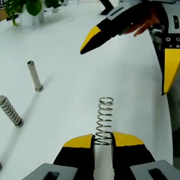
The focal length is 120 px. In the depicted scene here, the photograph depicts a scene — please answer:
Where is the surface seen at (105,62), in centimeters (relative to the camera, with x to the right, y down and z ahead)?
(3.6, -6.6, 28.8)

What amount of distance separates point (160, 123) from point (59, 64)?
0.239 m

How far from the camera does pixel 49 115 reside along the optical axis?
18.6 cm

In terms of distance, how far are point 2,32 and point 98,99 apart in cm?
69.1

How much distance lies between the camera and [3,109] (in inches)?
5.47

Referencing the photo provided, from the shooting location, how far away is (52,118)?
0.183m

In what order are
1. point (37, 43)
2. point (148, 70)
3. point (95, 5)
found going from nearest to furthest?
point (148, 70), point (37, 43), point (95, 5)

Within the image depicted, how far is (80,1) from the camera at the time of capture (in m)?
1.130

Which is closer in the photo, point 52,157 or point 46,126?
point 52,157

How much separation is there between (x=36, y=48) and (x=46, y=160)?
12.55 inches

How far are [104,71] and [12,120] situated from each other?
19.9 centimetres

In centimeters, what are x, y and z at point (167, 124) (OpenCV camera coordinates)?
(12.2, 5.8, 16.6)

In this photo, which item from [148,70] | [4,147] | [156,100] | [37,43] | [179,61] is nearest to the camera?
[179,61]

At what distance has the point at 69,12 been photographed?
2.387 feet

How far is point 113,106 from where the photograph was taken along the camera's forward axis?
7.83 inches

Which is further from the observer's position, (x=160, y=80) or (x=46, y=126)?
(x=160, y=80)

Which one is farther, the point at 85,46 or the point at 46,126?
the point at 85,46

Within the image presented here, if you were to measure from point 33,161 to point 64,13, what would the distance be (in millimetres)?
825

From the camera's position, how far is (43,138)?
0.523 feet

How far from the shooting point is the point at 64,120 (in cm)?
18.1

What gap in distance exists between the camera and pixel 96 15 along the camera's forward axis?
25.31 inches

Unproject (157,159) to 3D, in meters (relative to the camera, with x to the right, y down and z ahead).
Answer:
(0.087, 0.096, 0.131)

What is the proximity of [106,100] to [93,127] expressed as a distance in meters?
0.054
